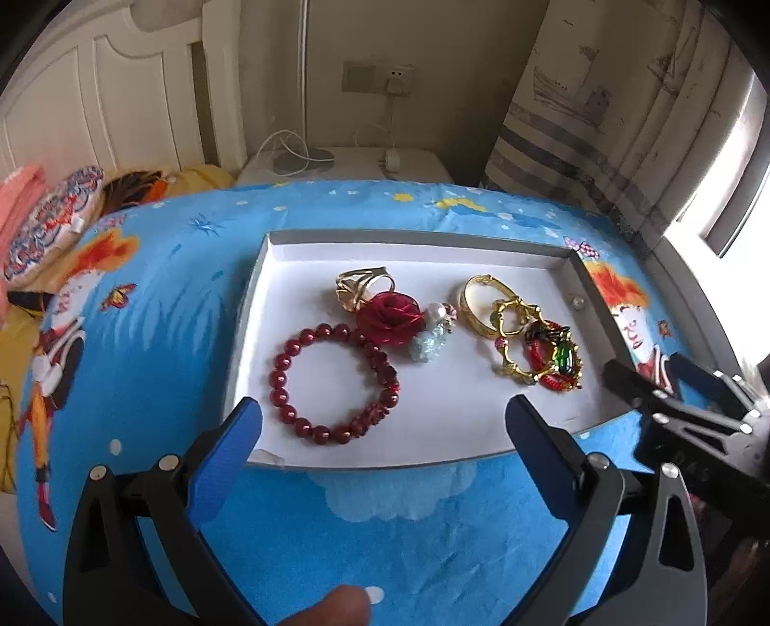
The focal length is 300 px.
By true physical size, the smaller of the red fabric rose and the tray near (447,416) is the red fabric rose.
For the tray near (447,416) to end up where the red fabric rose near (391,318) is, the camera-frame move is 0.035 m to the left, 0.061 m up and 0.011 m forward.
